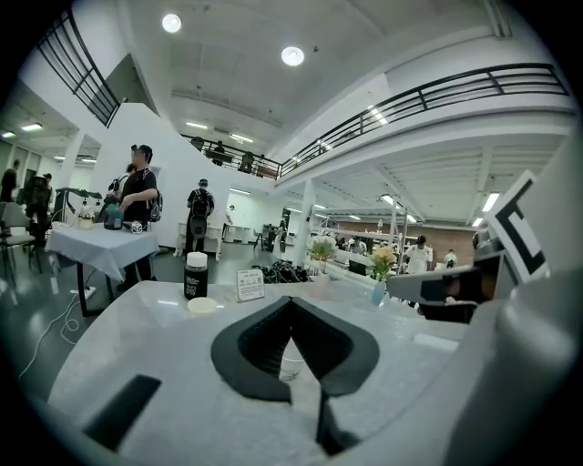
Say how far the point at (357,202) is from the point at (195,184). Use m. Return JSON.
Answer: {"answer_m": 5.08}
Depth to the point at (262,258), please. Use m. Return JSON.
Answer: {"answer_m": 4.01}
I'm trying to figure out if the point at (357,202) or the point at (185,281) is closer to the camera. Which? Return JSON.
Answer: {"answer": "point at (185,281)"}
